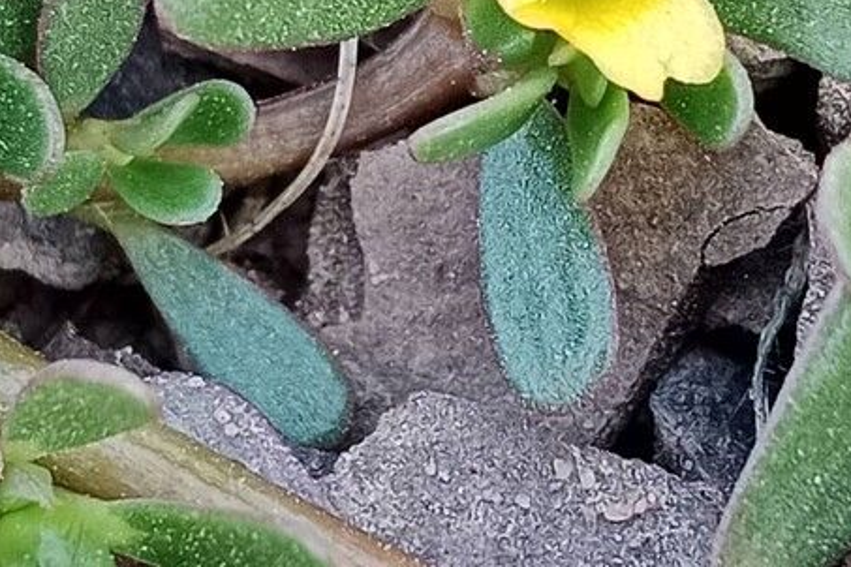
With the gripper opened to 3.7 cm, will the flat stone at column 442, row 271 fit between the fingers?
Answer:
yep
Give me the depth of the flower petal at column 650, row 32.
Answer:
13.2 cm
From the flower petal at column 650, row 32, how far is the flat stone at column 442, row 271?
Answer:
2.7 cm
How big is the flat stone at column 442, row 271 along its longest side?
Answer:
2.6 cm
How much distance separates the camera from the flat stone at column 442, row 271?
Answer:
15.4 cm
